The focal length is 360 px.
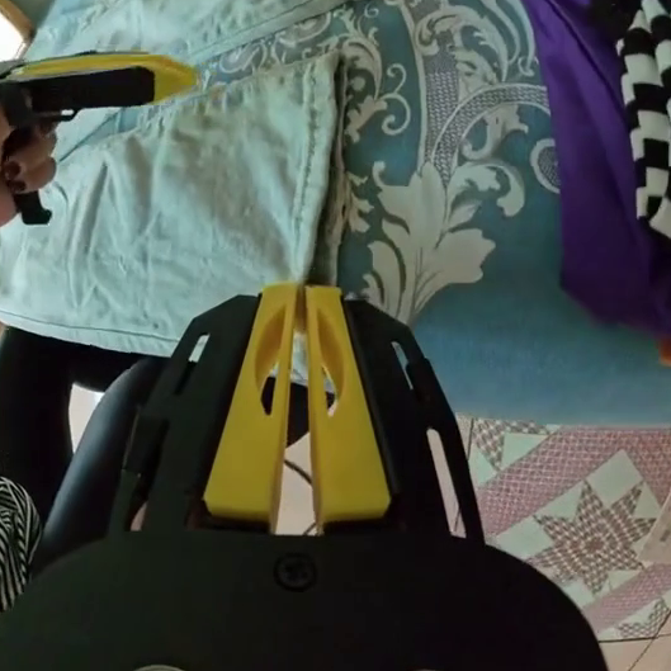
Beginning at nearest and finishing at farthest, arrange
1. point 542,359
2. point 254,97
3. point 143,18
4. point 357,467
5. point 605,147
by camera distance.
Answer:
point 357,467 < point 605,147 < point 542,359 < point 254,97 < point 143,18

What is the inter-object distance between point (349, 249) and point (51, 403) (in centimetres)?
57.1

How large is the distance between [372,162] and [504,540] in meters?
0.757

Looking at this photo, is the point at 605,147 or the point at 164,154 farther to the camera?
the point at 164,154

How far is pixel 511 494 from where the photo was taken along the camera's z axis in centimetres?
61.6

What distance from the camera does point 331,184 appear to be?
0.189 metres

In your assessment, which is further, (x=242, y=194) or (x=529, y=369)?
(x=242, y=194)

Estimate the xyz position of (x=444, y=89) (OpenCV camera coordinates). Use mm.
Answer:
(62, -129, 159)

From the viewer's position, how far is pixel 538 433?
593 mm

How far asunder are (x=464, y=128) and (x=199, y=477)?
18.5 cm

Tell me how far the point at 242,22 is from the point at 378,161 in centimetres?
18.2

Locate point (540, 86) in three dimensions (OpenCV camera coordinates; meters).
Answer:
(0.109, -0.122, 0.137)

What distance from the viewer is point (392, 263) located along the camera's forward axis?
6.98 inches

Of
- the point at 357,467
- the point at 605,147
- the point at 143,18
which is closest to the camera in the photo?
the point at 357,467

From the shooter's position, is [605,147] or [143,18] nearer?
[605,147]

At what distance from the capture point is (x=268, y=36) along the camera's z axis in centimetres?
20.5

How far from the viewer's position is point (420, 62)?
162mm

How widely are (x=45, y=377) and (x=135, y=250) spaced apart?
1.308ft

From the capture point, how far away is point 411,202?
17.1 cm

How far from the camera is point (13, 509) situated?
0.306 meters

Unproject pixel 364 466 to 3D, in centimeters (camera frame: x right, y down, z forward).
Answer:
(0.6, 2.7, 7.0)

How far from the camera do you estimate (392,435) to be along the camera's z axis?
0.248 feet

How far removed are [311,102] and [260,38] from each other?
0.096m
